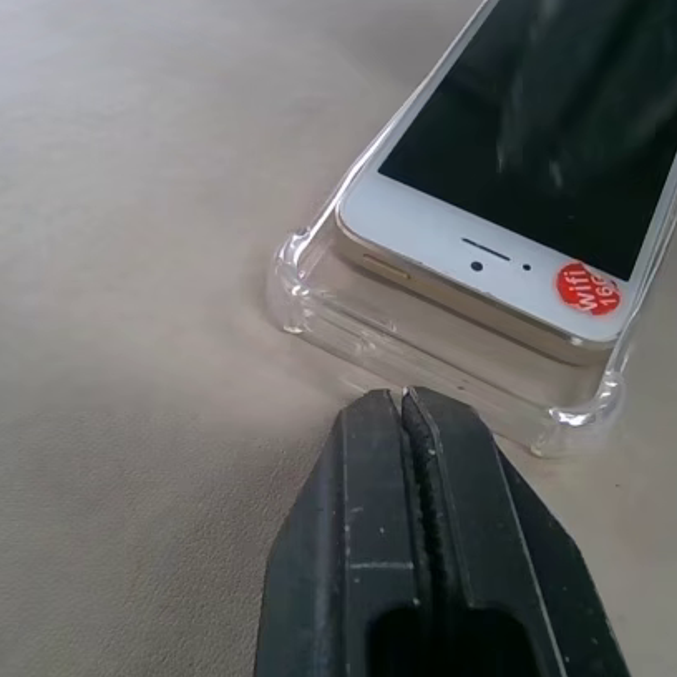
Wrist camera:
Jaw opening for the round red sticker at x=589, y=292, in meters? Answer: 0.011m
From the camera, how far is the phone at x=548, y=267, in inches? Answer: 4.4in
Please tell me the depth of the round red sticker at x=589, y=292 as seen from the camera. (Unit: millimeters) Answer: 109mm
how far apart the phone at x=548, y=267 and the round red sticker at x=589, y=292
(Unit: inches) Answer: 0.3in
